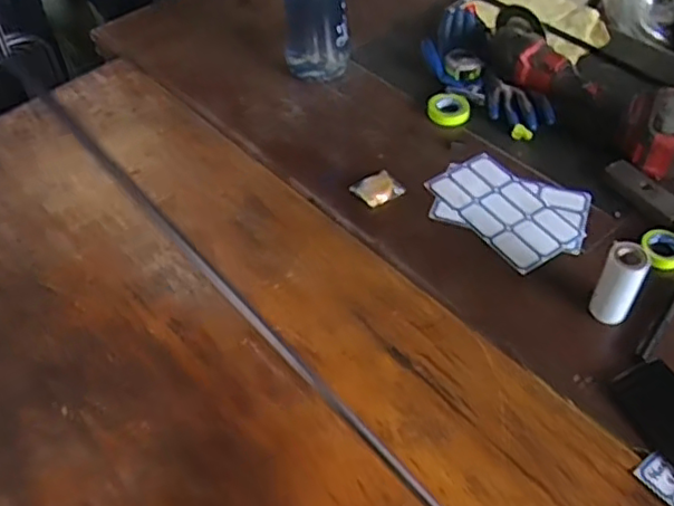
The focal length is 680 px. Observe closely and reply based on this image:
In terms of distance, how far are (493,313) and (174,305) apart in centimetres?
40.9

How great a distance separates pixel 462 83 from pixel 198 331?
0.629 metres

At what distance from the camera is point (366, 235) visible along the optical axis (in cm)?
94.0

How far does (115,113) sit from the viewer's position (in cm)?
117.2

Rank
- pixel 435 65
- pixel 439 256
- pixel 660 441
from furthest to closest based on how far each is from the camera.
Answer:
pixel 435 65
pixel 439 256
pixel 660 441

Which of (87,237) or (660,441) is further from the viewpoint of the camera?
(87,237)

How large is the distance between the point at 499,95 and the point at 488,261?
35.5 centimetres

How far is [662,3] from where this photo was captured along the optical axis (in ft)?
5.357

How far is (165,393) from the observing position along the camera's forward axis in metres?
0.800

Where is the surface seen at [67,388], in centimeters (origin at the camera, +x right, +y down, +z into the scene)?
(-32.0, 16.1, 81.7)

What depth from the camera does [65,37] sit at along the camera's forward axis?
209.9 centimetres

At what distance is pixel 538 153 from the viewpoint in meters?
1.062

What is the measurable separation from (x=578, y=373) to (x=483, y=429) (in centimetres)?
13.6

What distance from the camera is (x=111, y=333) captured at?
2.816ft

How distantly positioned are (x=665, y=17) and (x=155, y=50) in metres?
1.201

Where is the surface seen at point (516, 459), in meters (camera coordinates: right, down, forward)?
(0.191, 0.220, 0.717)

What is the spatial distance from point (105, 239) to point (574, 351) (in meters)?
0.648

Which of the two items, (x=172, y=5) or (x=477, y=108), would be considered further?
(x=172, y=5)

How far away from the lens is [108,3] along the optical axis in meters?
2.207

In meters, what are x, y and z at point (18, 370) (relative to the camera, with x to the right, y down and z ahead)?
(-0.389, 0.143, 0.842)

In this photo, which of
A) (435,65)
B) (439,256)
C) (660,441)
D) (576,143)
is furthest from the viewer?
(435,65)

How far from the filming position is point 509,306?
33.82 inches

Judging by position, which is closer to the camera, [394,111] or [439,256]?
[439,256]
